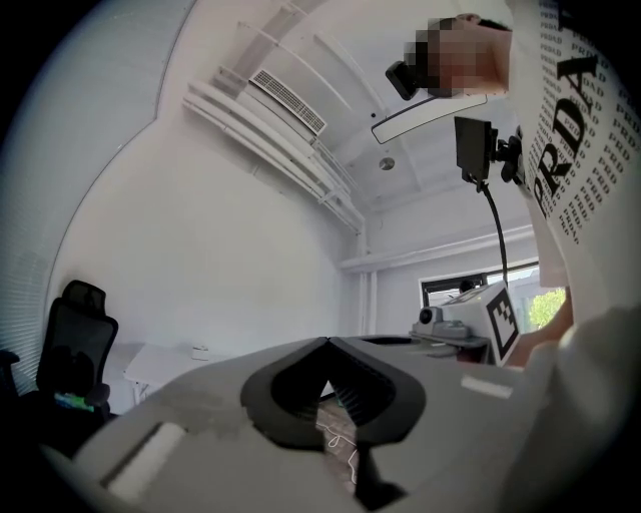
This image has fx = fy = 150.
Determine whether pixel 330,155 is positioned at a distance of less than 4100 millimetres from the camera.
yes
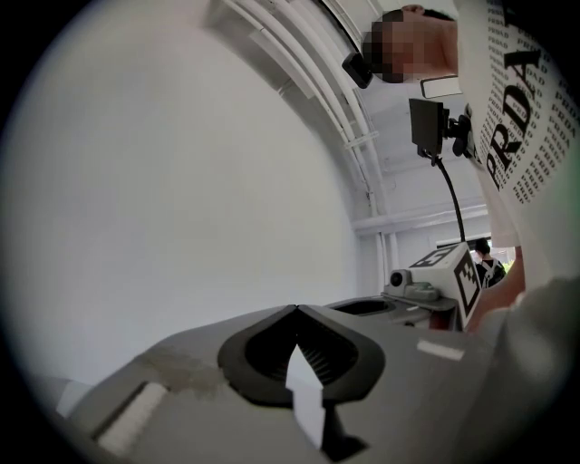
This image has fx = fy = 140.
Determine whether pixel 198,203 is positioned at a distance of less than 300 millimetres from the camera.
no
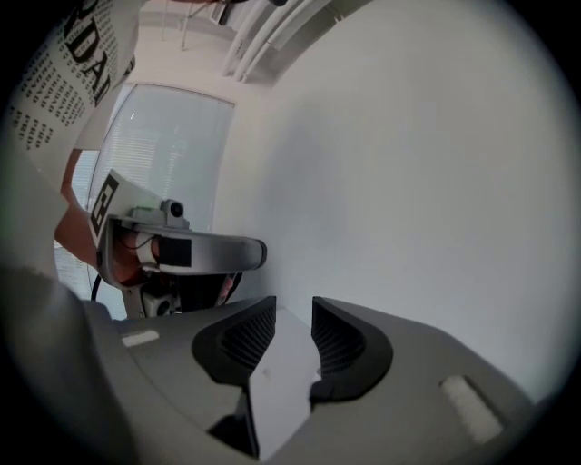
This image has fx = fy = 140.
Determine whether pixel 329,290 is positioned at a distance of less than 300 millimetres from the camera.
no
